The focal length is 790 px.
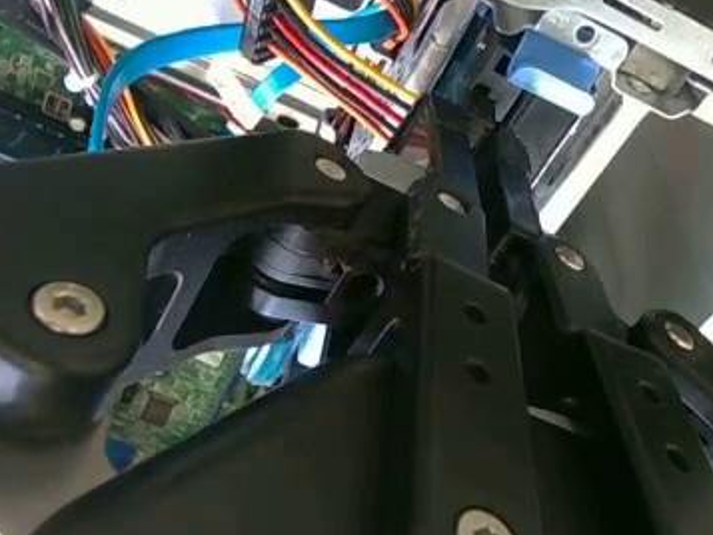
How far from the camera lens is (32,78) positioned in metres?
0.32

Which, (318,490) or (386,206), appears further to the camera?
(386,206)

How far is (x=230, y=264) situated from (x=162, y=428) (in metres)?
0.36

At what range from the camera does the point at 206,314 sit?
0.358 ft

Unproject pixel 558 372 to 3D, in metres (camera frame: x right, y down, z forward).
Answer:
(0.028, 0.014, 0.110)

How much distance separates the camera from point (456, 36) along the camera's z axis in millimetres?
156

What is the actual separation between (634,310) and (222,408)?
247 mm

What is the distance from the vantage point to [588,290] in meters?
0.12

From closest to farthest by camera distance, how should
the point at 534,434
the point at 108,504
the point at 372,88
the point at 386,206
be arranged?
the point at 108,504 → the point at 534,434 → the point at 386,206 → the point at 372,88

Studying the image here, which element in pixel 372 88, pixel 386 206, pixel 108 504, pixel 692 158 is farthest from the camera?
pixel 692 158

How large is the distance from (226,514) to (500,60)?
109 mm

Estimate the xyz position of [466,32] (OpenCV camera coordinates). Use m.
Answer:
(0.022, -0.047, 0.155)

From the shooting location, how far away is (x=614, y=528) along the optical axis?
84 mm

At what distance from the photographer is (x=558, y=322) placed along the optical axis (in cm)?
11.3

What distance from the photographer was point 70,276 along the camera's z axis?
0.258 ft

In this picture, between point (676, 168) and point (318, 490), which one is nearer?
point (318, 490)

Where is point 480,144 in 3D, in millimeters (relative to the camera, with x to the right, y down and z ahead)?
(25, -24, 155)

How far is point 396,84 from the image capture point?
156 mm

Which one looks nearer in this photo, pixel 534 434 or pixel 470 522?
pixel 470 522

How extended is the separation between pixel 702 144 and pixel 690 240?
0.04 m

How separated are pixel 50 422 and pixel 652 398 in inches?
2.66

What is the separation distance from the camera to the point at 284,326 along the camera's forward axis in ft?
0.38
